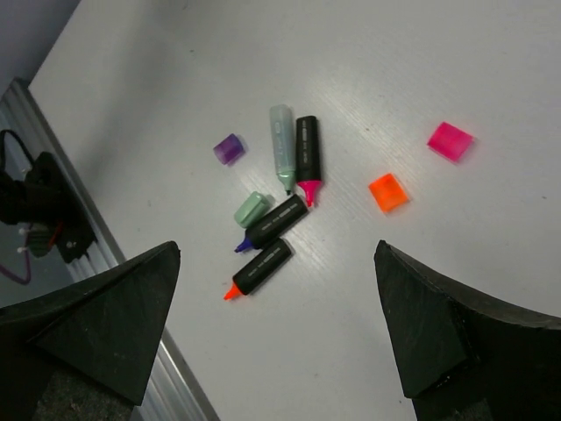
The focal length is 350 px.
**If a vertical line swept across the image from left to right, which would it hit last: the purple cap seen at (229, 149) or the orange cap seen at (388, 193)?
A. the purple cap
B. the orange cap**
B

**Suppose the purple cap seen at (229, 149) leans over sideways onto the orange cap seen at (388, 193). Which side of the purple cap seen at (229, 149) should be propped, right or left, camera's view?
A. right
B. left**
A

